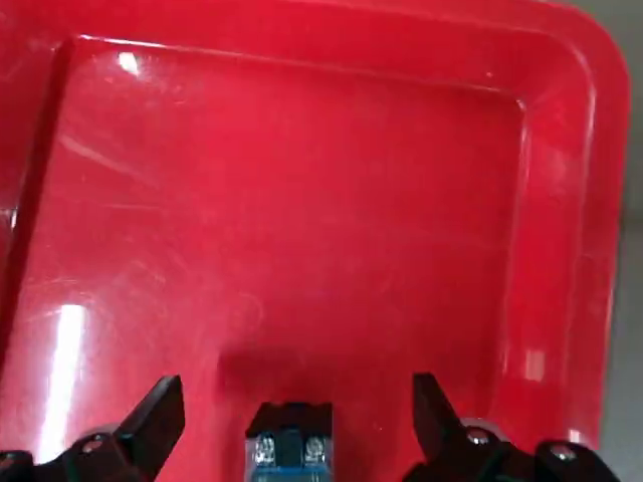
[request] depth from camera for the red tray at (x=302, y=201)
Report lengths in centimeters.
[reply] It's roughly 16.9 cm from the lens.
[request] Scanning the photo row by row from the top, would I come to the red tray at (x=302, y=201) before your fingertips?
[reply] Yes.
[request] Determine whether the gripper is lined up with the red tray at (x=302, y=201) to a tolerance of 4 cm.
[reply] No
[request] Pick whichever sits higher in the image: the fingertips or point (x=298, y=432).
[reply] In the image, the fingertips appear higher than point (x=298, y=432).
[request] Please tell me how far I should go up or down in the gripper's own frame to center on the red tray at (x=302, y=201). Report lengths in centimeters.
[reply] The gripper should go 7.1 cm up.
